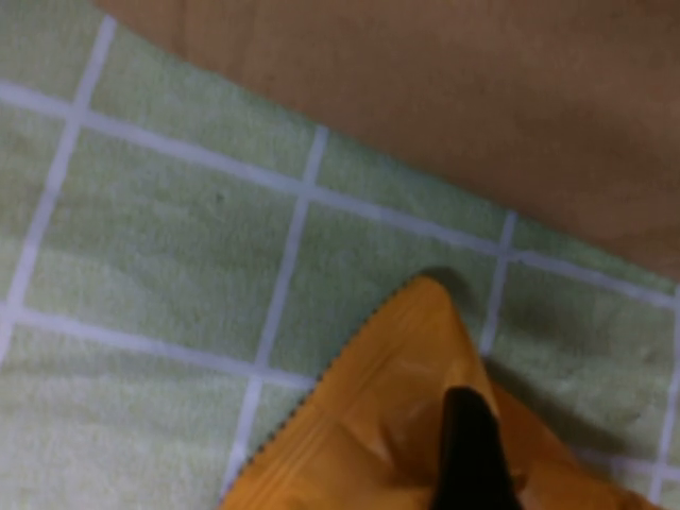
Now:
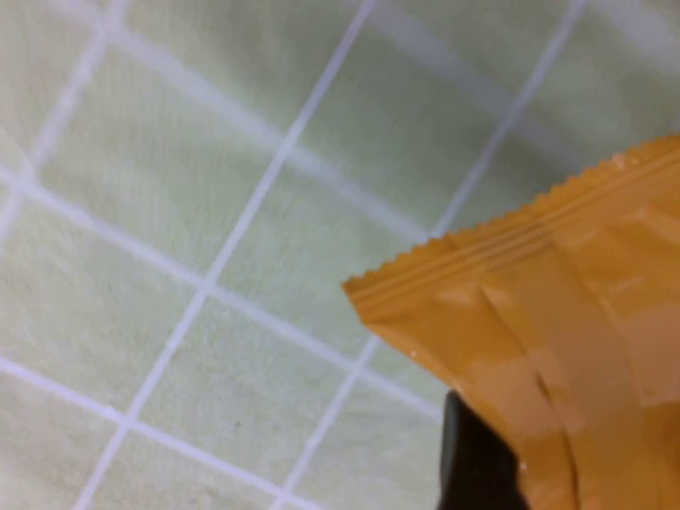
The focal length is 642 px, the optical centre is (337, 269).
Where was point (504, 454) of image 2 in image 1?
on the gripper
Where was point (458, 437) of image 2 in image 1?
on the gripper
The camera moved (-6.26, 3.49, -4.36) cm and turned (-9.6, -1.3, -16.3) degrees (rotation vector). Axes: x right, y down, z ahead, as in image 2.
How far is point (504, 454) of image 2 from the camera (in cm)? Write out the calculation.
Same point in image 1: it moves with the camera, so can't triangulate
Depth by eye ≈ 9.2 cm
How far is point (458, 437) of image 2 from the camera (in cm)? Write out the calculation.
Same point in image 1: it moves with the camera, so can't triangulate
Depth by eye ≈ 9.9 cm
